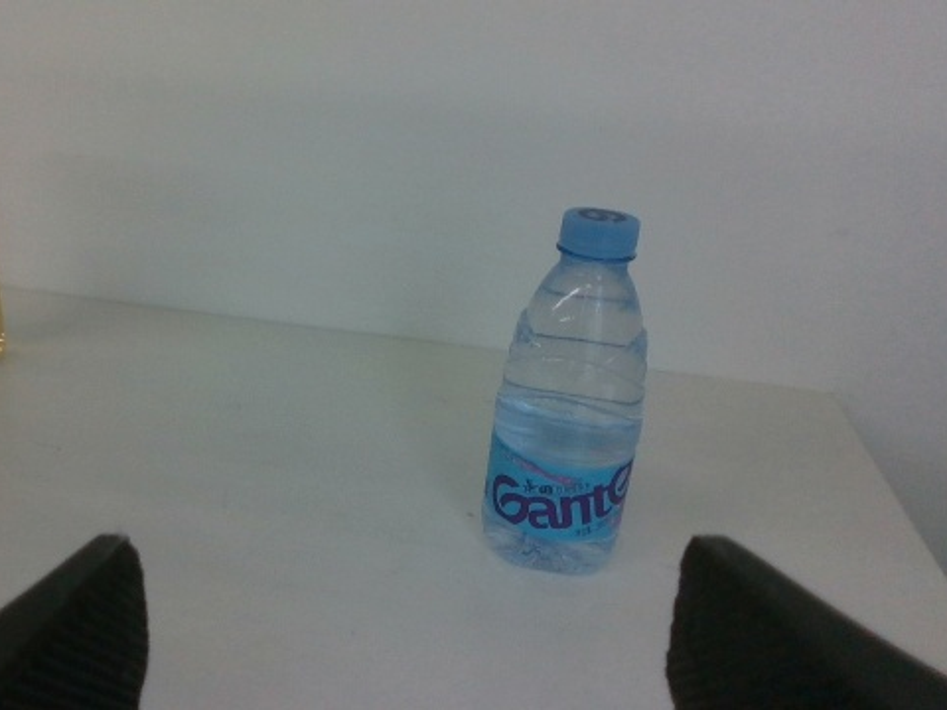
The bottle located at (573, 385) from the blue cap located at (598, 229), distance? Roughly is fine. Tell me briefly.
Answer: Looks like 3 in.
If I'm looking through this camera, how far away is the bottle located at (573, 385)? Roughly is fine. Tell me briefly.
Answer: Looks like 15 in.
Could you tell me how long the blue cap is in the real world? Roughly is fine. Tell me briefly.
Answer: Probably 1 in.
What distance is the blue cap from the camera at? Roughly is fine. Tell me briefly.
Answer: Somewhere near 14 in.
